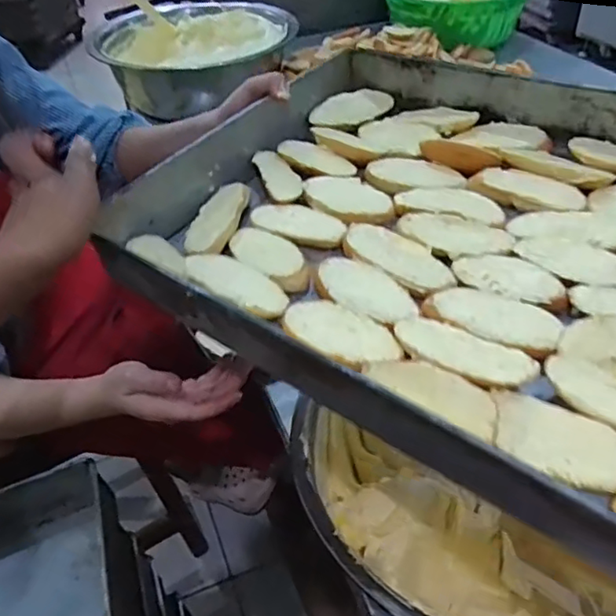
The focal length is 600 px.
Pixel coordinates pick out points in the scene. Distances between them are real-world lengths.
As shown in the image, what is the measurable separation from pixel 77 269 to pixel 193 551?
2.372 feet

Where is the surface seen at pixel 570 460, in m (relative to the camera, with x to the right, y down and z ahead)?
(0.144, 0.083, 0.329)

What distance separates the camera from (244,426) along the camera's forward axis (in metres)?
0.94

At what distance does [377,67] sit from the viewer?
0.65 meters

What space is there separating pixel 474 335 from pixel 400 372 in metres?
0.06

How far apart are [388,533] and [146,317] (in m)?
0.56

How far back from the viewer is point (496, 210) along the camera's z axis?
0.49m

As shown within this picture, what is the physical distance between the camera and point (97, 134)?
0.74 meters

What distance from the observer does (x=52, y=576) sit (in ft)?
1.77

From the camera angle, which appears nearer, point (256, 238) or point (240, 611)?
point (256, 238)

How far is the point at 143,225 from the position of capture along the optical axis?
1.686ft

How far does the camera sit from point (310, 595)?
1.17 m

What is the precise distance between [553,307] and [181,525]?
988mm

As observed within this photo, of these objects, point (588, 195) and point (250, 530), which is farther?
point (250, 530)

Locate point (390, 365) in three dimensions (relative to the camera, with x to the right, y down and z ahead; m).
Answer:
(0.053, 0.037, 0.384)

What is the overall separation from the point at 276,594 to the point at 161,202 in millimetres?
951

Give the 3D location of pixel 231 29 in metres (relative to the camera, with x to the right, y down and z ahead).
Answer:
(-0.188, -0.682, 1.480)

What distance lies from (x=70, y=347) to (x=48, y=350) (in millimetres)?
35

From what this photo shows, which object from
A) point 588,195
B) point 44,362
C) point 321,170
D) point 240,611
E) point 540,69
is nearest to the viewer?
point 588,195

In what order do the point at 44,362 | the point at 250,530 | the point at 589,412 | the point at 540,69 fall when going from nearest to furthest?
the point at 589,412 → the point at 44,362 → the point at 250,530 → the point at 540,69

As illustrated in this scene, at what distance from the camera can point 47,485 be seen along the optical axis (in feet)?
1.84

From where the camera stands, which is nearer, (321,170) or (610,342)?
(610,342)

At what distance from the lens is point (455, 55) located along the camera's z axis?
5.397ft
